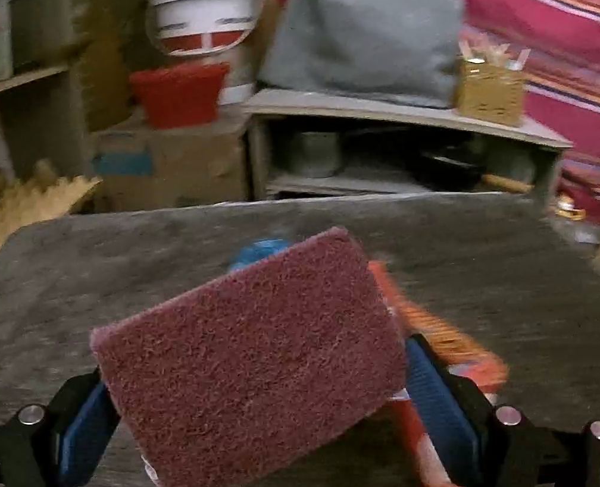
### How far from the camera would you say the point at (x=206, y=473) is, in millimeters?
79 millimeters or so.

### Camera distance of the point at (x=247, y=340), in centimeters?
Depth: 8.8 centimeters.

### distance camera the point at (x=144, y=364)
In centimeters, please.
The point at (x=144, y=364) sits about 7.9 centimeters away.

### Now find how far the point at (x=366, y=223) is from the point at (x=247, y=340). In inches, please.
Estimated: 13.5 inches.

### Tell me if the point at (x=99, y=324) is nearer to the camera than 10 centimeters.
no

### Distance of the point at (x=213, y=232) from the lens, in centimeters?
Somewhere near 38.7 centimeters.

